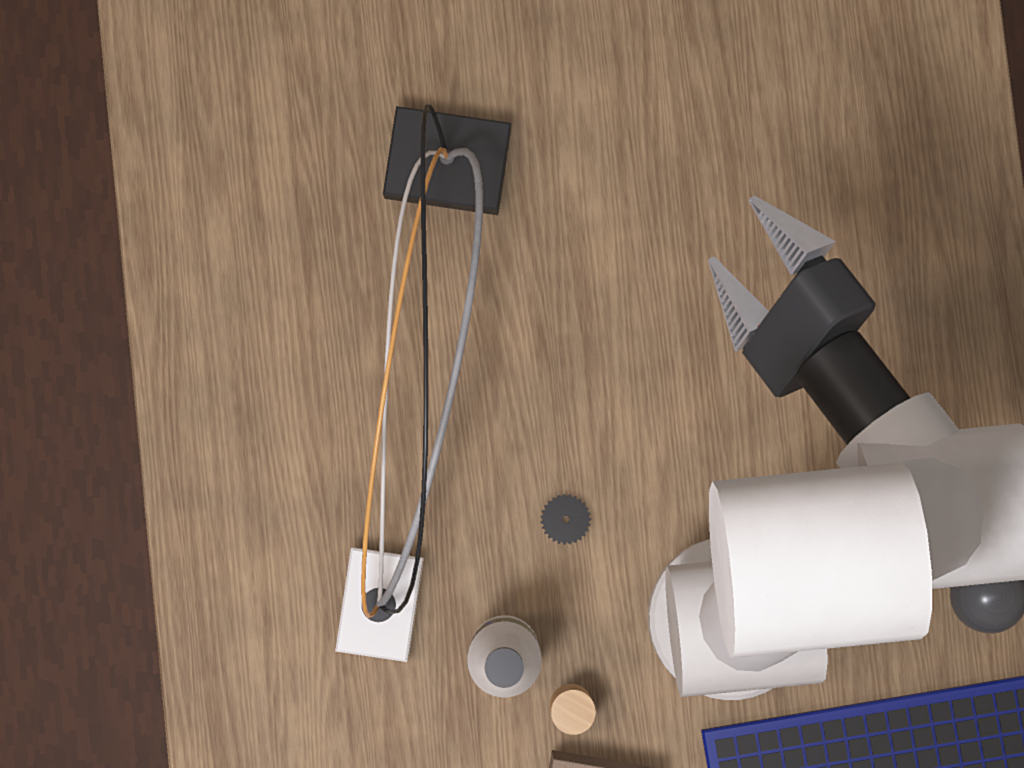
What is the depth value of the point at (321, 346)? The z-distance from the camera to the point at (321, 346) is 5.8ft.
I want to know how far the gear at (559, 526) is from the camera. The depth of the gear at (559, 526) is 5.7ft.
Could you estimate how much farther the point at (690, 120) is from the camera than the point at (934, 434)? The difference in camera distance, the point at (690, 120) minus the point at (934, 434), is 1.4ft.
Checking: how far is the bottle at (504, 656) from my camera right now? The depth of the bottle at (504, 656) is 5.0ft.
What distance separates the cylinder at (572, 709) from the camera? The scene depth at the cylinder at (572, 709) is 5.5ft.
Estimate the distance from the camera to the ball at (989, 605). The distance from the camera to the ball at (989, 605) is 5.5ft.
